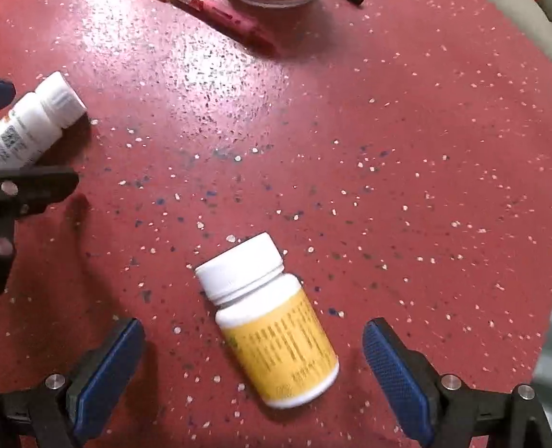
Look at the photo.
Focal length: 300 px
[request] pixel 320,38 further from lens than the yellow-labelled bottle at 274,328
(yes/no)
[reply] yes
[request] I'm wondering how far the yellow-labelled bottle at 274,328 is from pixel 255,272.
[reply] It comes to 0.8 inches.
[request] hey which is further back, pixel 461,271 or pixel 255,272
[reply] I'd go with pixel 461,271.
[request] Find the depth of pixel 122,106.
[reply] It's about 5.4 inches away.
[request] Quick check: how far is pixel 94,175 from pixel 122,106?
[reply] About 1.6 inches apart.
